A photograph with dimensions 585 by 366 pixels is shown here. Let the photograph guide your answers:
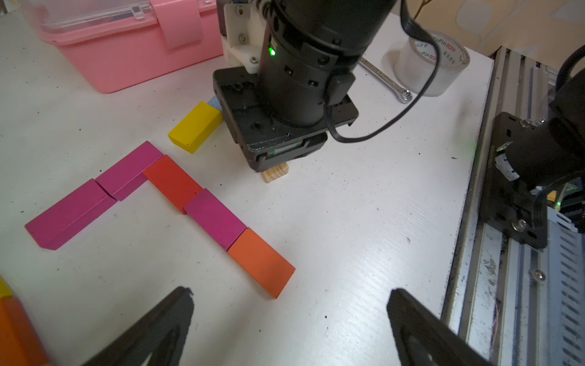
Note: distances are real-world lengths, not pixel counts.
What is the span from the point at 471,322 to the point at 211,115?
1.120ft

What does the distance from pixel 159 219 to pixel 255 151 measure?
14.5 centimetres

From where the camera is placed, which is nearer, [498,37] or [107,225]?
[107,225]

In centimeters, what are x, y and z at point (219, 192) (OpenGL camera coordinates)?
(-8.0, -1.1, -22.5)

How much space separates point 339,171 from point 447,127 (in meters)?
0.193

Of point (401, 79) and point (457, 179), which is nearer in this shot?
point (457, 179)

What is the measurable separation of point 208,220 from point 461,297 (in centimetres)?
26.1

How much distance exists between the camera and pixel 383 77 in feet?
1.068

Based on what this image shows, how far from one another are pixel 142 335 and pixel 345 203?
0.663 feet

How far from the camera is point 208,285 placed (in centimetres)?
18.7

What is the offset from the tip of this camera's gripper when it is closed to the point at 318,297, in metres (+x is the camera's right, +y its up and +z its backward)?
(0.025, -0.052, -0.097)

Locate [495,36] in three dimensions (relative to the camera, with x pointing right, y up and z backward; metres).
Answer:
(0.419, 0.278, -0.418)

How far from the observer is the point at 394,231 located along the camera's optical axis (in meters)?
0.226

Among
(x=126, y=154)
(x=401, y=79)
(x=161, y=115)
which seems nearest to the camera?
(x=126, y=154)

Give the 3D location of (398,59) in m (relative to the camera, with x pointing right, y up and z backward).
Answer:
(0.179, 0.191, -0.340)

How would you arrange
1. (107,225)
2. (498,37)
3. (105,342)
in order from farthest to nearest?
(498,37), (107,225), (105,342)

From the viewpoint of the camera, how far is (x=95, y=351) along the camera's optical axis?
0.160 m

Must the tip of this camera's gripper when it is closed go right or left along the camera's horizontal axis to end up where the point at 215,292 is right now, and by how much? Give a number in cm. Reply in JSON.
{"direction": "left", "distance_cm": 6.9}

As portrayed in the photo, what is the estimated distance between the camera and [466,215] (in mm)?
248

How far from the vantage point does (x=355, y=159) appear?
0.260 m

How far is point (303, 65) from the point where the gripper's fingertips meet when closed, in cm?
11.0

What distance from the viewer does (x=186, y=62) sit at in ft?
0.953

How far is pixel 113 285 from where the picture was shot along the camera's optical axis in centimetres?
17.9

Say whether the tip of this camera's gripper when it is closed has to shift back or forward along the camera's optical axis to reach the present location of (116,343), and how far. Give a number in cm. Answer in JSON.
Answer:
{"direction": "back", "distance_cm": 3.3}

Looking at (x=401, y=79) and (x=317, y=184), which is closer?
(x=317, y=184)

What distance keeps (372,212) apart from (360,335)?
112 mm

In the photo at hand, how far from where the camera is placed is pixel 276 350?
0.564 feet
